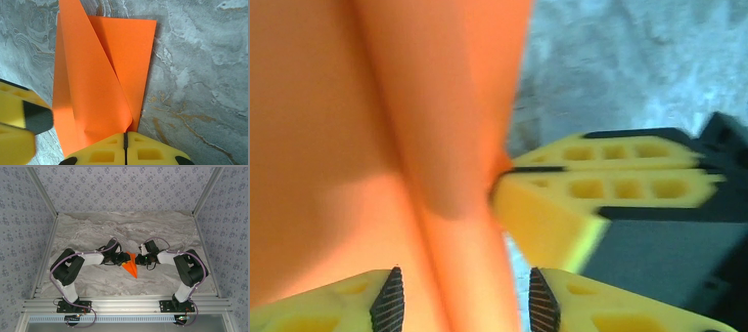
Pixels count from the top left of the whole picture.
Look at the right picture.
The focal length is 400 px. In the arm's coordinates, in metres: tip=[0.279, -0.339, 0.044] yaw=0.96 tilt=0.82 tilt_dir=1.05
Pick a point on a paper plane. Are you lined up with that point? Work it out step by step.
Paper plane: at (282, 96)
Spot straight below the gripper: (387, 237)
Gap right in the image ≈ -0.022 m
Gap up in the image ≈ 0.046 m
Image right, in the arm's axes = (cos(yaw), sin(yaw)) = (cos(0.96), sin(0.96)) = (0.574, 0.819)
Image up, in the arm's axes = (-sin(yaw), cos(yaw)) = (-0.819, 0.574)
Move = gap right · image right + gap up · image up = -0.022 · (0.574, 0.819) + 0.046 · (-0.819, 0.574) = (-0.050, 0.008) m
Target = tip + move = (0.279, -0.339) + (-0.050, 0.008) = (0.229, -0.331) m
Distance to move = √((-0.050)² + 0.008²) = 0.051 m
Lined up (within 0.02 m)? 0.051 ≥ 0.02, so no
